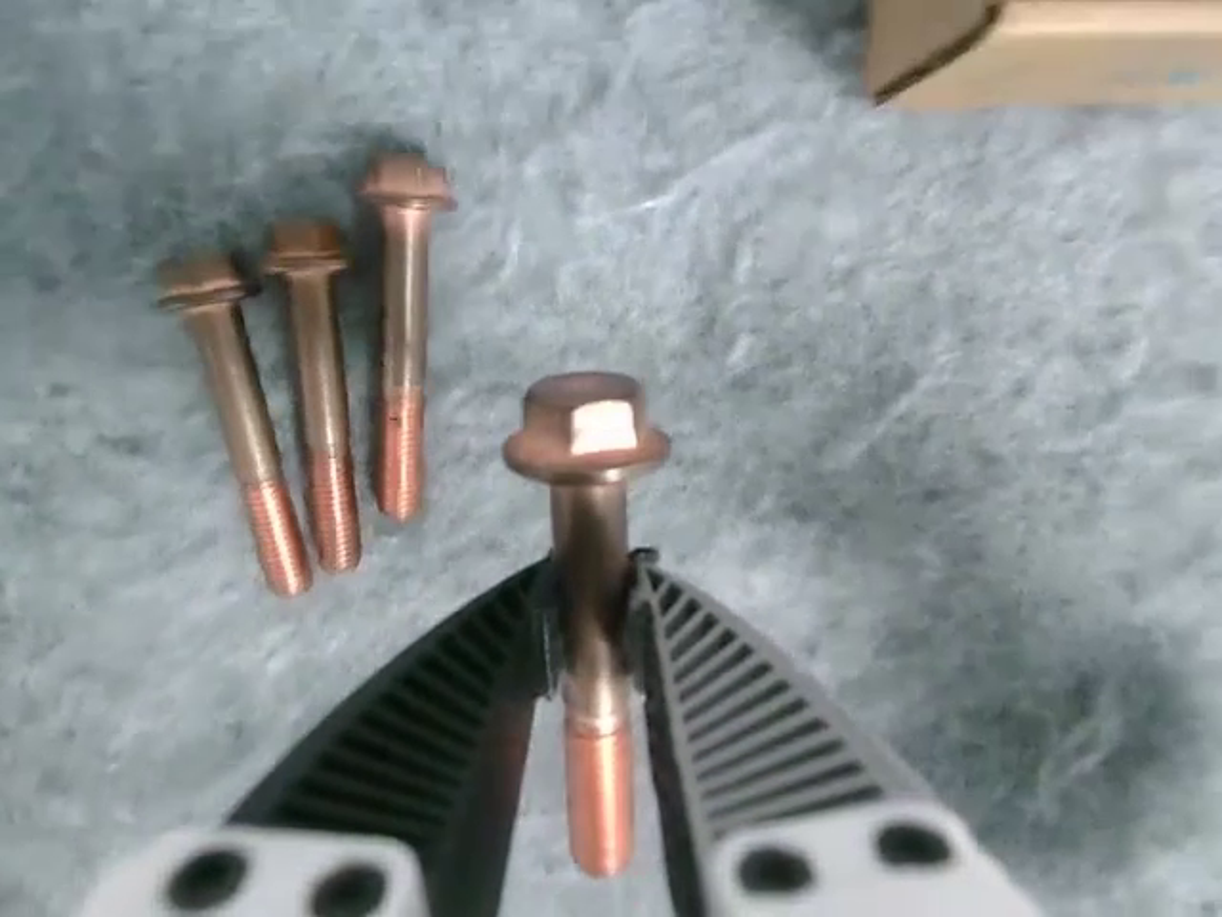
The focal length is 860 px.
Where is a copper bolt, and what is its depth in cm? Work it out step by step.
Pixel: (201, 287)
Endpoints: (191, 261), (310, 575)
Apparent span = √((310 - 191)² + (575 - 261)²) = 336 px
Real span ≈ 7.1 cm
Depth = focal length × real span / apparent span = 860 × 7.1 / 336 = 18.2 cm
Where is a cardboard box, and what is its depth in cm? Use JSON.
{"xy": [940, 52], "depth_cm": 13.9}
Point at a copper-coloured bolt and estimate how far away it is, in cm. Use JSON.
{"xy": [587, 438], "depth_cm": 11.7}
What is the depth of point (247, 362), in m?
0.178
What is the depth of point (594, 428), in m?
0.117
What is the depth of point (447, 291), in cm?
18.1
